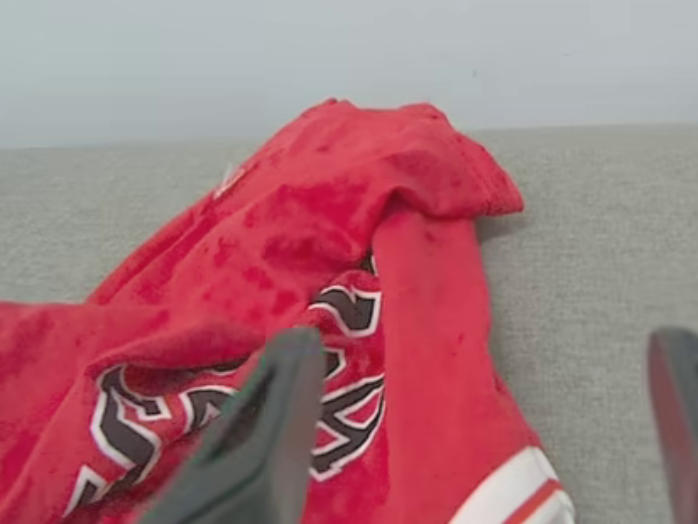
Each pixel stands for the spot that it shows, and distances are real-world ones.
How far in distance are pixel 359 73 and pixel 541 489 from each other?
0.472m

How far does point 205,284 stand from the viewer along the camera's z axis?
322mm

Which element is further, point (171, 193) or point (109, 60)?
point (109, 60)

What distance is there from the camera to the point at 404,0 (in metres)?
0.597

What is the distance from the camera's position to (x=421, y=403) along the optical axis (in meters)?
0.238

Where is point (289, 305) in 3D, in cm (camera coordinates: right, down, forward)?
(-2.1, 1.6, 30.9)

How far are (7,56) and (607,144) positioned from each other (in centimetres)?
49.2

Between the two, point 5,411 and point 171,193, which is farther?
point 171,193

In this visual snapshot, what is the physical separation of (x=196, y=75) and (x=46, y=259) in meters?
0.301

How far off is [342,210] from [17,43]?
46.5cm

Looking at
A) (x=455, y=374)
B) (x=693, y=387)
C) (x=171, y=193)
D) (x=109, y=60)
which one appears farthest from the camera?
(x=109, y=60)

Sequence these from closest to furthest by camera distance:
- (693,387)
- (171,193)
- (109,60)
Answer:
(693,387)
(171,193)
(109,60)

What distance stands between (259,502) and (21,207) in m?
0.413

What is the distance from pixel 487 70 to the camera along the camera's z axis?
61.1 cm

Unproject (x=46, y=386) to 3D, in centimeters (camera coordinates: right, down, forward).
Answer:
(-9.0, 3.7, 26.2)

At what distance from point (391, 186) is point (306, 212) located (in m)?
0.034

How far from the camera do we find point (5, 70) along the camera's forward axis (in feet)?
2.313

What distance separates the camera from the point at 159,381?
10.63 inches

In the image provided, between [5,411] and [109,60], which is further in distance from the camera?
[109,60]

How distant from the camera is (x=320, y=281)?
0.319 meters

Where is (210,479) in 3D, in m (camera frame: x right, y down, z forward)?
(-0.014, 0.022, 0.084)

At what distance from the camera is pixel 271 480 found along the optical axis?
0.085 metres

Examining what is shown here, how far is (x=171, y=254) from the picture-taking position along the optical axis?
14.30 inches
